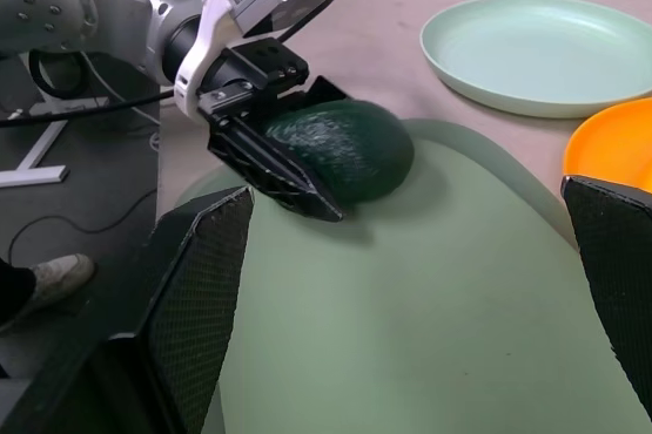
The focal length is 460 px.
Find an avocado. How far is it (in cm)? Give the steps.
Location: (354, 142)
Endpoints: (310, 107), (396, 188)
Size in pixels = √((396 - 310)² + (188 - 107)²) = 118 px
Real size ≈ 6.3 cm
Distance from the camera = focal length · real size / size in pixels = 460 · 6.3 / 118 = 24.6 cm
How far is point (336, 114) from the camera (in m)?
0.240
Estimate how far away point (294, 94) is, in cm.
26.9
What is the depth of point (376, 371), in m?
0.180
